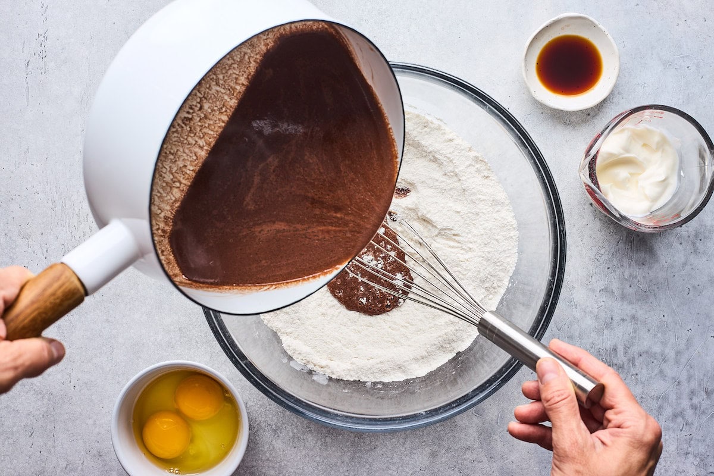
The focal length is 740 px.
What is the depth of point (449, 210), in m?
0.544
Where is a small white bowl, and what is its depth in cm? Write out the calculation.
Location: (581, 31)
Opposite edges: (567, 110), (578, 13)
Apparent size = √((578 - 567)² + (110 - 13)²) = 98 px
Actual size ≈ 7.6 cm
Depth = focal length · actual size / apparent size = 740 · 7.6 / 98 = 57.4 cm
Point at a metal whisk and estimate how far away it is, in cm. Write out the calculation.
Location: (456, 301)
Opposite edges: (370, 242), (600, 396)
Apparent size = √((600 - 370)² + (396 - 242)²) = 277 px
Actual size ≈ 19.6 cm
Depth = focal length · actual size / apparent size = 740 · 19.6 / 277 = 52.4 cm
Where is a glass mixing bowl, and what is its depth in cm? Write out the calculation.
Location: (481, 354)
Opposite edges: (326, 423), (535, 146)
Apparent size = √((535 - 326)² + (423 - 146)²) = 347 px
Actual size ≈ 26.0 cm
Depth = focal length · actual size / apparent size = 740 · 26.0 / 347 = 55.4 cm
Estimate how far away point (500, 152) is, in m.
0.557
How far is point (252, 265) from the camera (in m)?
0.436
